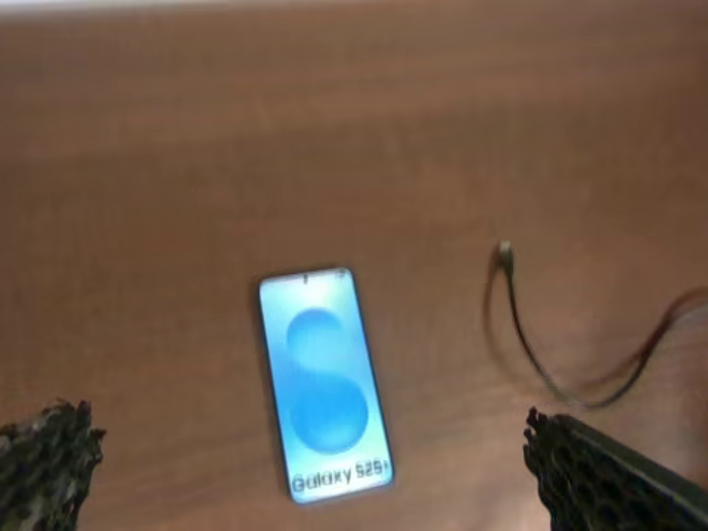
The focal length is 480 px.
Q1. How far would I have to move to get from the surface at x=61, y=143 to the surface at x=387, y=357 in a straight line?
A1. Around 31.1 centimeters.

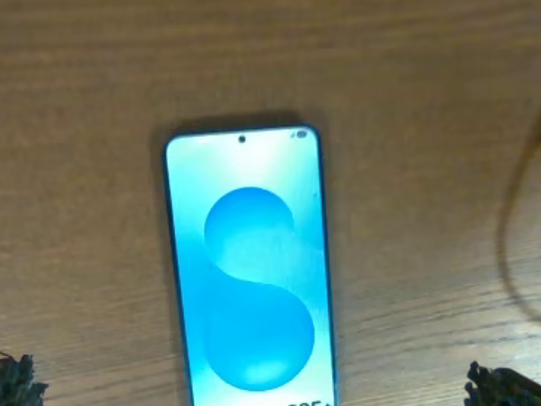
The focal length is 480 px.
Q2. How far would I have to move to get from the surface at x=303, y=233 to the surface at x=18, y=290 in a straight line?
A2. Around 14.1 centimeters.

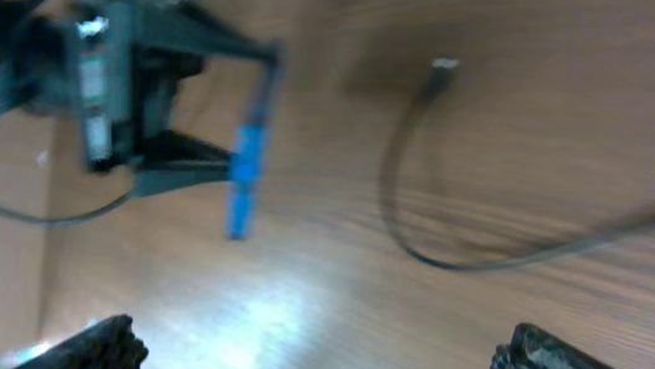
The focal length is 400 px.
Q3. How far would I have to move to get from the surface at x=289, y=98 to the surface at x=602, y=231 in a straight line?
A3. Around 27.3 centimeters.

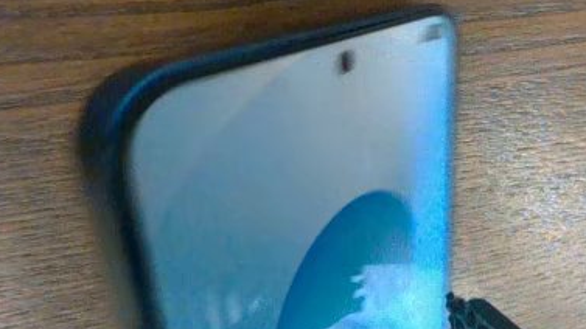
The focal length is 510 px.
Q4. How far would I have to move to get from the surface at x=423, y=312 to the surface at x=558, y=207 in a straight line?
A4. Around 5.6 centimeters.

